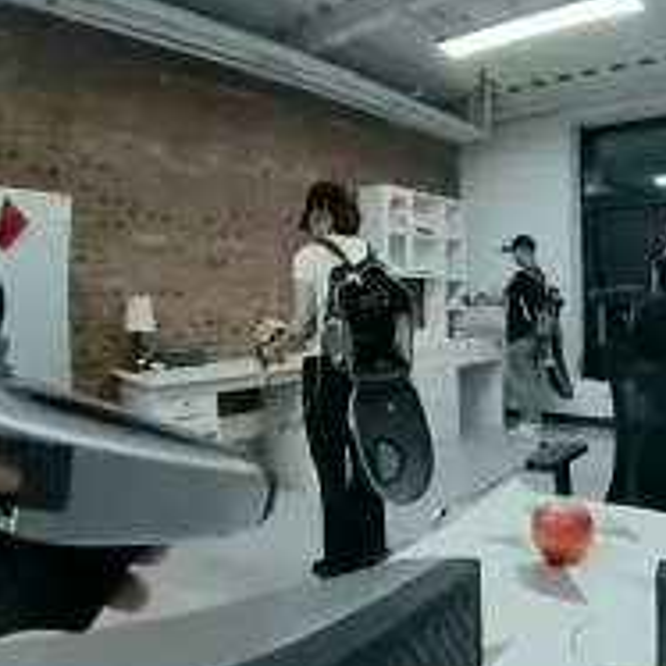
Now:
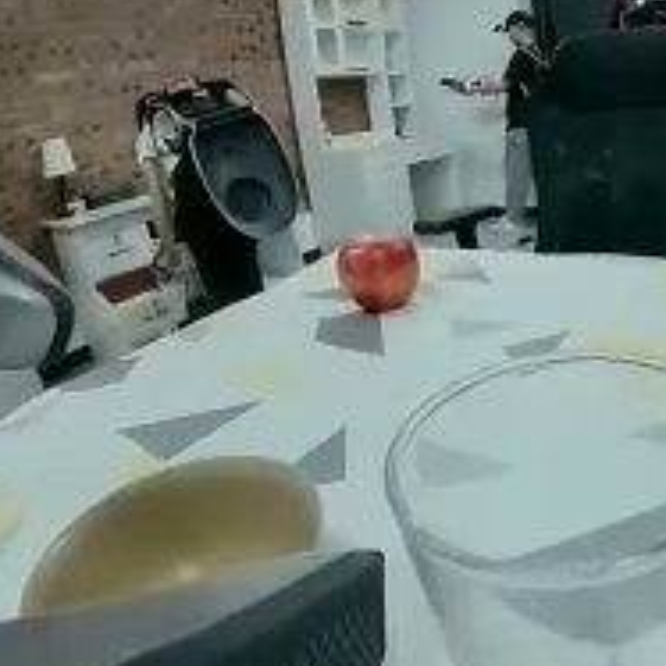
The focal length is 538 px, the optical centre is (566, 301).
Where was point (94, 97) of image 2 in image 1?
[181, 265]
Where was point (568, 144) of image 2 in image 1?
[642, 391]
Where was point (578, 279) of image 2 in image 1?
out of view
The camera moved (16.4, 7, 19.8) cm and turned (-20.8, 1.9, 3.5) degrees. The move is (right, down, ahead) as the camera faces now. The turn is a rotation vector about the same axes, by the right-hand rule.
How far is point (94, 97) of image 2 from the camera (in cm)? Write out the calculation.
Match in image 1: (181, 265)
Lens distortion: too large to triangulate
Depth ≈ 219.6 cm
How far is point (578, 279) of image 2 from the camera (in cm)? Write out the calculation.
Match in image 1: out of view, so can't triangulate
Depth ≈ 54.3 cm
